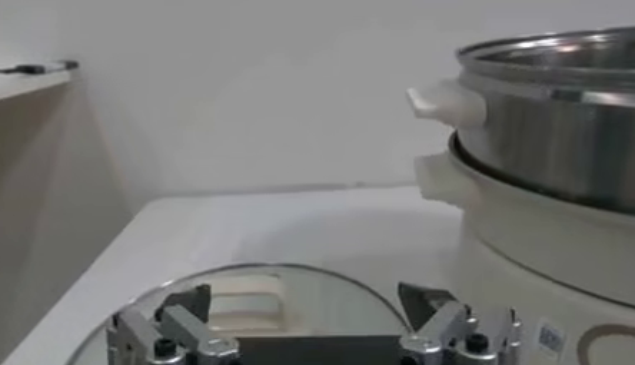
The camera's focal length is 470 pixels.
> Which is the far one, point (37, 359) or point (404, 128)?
Point (404, 128).
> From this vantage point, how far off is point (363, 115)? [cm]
69.2 centimeters.
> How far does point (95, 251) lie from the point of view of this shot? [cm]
78.1 centimeters.
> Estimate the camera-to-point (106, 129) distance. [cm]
70.8 centimeters.
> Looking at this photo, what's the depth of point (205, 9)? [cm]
64.6 centimeters.
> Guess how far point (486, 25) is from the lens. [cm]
64.3 centimeters.
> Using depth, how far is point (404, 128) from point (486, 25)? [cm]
17.3 centimeters.
